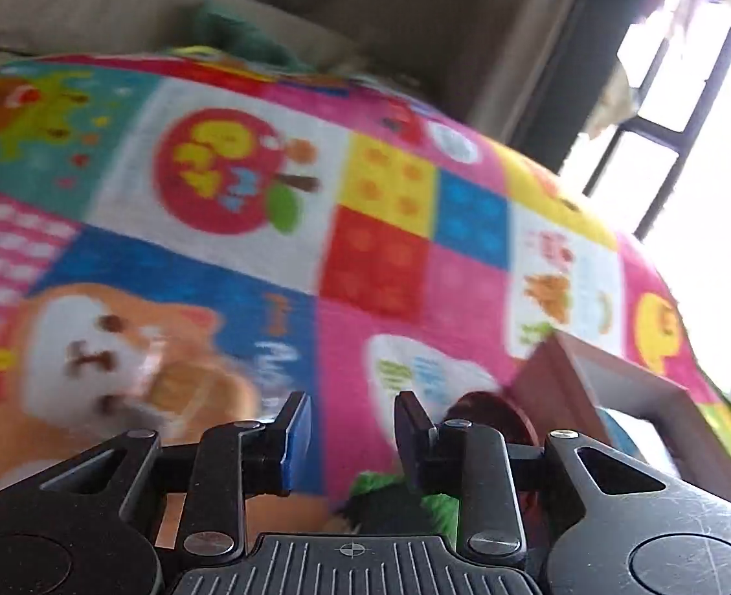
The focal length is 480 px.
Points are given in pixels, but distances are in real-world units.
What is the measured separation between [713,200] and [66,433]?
2906 millimetres

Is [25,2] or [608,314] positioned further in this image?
[25,2]

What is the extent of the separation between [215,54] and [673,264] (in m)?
2.628

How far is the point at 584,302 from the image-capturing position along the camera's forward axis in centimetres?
53.3

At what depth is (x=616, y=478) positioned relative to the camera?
0.257 ft

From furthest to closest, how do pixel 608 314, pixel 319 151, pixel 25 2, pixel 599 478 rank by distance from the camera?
pixel 25 2 → pixel 608 314 → pixel 319 151 → pixel 599 478

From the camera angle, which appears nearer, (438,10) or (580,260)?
(580,260)

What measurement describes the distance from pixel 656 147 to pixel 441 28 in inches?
86.07

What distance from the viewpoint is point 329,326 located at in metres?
0.365

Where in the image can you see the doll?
(485, 415)

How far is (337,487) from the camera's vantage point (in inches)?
9.46

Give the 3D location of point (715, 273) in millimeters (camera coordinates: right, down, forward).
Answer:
(1856, -112, 2074)

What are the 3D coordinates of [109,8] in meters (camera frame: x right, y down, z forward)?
(-0.580, -0.657, 0.845)

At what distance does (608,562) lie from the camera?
0.177 feet

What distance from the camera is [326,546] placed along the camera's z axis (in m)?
0.061

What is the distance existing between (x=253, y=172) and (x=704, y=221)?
2.681 meters

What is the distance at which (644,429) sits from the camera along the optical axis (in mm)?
304

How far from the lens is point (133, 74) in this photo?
15.89 inches
